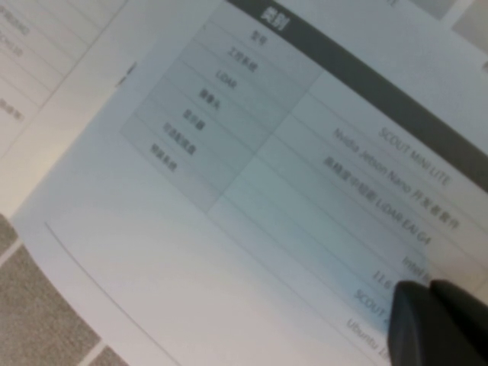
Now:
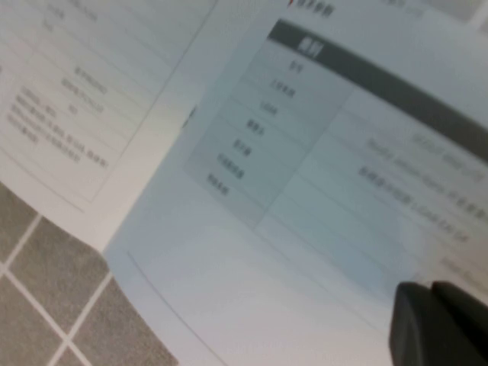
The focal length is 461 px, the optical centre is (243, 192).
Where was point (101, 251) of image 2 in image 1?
[9, 216]
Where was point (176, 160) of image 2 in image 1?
[107, 119]
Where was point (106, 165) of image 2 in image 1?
[21, 118]
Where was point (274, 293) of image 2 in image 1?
[207, 281]
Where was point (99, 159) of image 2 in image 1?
[13, 110]
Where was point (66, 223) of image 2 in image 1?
out of view
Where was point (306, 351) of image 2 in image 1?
[236, 349]
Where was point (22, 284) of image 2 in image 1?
out of view
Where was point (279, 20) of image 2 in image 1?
out of view
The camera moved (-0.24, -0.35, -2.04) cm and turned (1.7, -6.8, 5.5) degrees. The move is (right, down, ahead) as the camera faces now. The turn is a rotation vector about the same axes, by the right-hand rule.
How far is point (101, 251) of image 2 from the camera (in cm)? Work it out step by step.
In image 1: (9, 216)
Lens distortion: small
With the camera's turn undone = (9, 216) rotated by (-1.7, 6.8, -5.5) degrees = (77, 247)
Parallax in x = 77 − 101 = -24 px
Pixels from centre = 77 − 243 = -166 px
Depth = (focal length × move right − pixels from centre × move ahead) ÷ parallax = (461 × (-0.24) − (-166) × (-2.04)) ÷ (-24) = (-110.64 − 338.64) ÷ (-24) = -449.28 ÷ (-24) = 18.7 cm
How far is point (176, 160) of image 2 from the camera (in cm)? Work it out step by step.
In image 1: (107, 119)
Lens distortion: small
With the camera's turn undone = (107, 119) rotated by (-1.7, 6.8, -5.5) degrees = (160, 145)
Parallax in x = 160 − 176 = -16 px
Pixels from centre = 160 − 243 = -83 px
Depth = (focal length × move right − pixels from centre × move ahead) ÷ parallax = (461 × (-0.24) − (-83) × (-2.04)) ÷ (-16) = (-110.64 − 169.32) ÷ (-16) = -279.96 ÷ (-16) = 17.5 cm
